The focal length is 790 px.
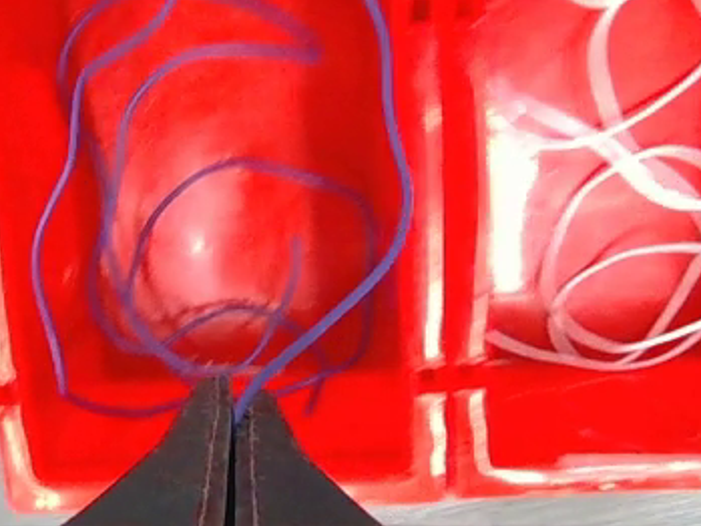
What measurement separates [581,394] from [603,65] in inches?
4.06

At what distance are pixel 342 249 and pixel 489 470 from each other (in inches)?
3.65

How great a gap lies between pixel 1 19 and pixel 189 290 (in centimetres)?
10.6

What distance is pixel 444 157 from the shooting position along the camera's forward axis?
189 millimetres

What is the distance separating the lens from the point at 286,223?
266 millimetres

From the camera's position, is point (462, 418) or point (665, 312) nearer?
point (462, 418)

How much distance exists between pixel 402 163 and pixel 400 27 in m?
0.031

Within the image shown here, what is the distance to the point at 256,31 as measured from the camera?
0.254 metres

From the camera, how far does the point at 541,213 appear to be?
27.1 cm

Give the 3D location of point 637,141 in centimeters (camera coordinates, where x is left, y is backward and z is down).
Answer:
(-9.1, -26.8, -3.9)

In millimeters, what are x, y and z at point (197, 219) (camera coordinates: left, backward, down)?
(52, -264, -15)

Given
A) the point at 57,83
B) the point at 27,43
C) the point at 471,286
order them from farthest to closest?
the point at 57,83 → the point at 27,43 → the point at 471,286

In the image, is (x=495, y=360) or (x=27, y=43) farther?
(x=495, y=360)

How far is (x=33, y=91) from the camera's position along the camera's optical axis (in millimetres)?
219

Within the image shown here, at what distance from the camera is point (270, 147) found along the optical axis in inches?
10.28

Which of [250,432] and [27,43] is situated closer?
[250,432]

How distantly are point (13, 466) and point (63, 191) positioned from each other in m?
0.084

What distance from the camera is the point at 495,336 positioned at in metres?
0.278

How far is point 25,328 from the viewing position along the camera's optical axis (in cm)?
20.1

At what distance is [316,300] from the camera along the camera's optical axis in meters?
0.270

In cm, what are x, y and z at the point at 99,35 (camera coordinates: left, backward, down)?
(8.1, -24.9, -7.4)

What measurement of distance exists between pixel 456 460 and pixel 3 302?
0.402 feet

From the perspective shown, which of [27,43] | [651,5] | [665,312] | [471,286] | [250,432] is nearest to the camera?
[250,432]
